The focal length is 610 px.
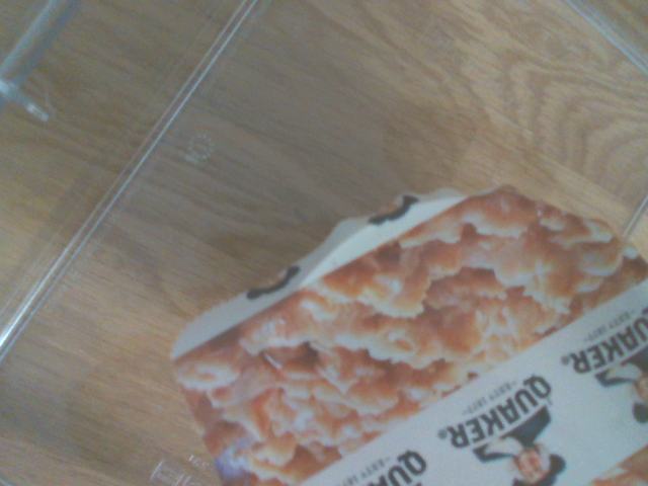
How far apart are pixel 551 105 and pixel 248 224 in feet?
0.371

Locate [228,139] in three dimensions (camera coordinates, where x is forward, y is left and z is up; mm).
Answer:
(189, 30, 30)

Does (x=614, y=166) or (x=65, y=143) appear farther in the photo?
(x=614, y=166)

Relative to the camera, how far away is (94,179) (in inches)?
7.11

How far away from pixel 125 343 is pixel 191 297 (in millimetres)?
24

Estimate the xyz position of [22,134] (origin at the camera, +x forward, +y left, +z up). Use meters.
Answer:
(0.176, 0.086, 0.029)

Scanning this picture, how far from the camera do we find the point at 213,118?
188 mm

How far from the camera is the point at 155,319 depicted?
0.611ft

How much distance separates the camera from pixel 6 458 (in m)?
0.178

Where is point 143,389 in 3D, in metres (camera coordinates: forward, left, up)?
(0.186, 0.055, -0.046)

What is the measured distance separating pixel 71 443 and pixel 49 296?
0.145ft

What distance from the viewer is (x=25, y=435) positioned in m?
0.179

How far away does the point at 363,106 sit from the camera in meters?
0.199

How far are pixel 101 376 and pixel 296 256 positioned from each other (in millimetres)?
68

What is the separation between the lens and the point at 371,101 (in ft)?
0.653

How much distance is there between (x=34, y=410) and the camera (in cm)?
17.9

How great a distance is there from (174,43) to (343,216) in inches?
2.89

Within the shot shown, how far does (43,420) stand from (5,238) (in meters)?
0.054

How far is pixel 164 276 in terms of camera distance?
18.6 cm
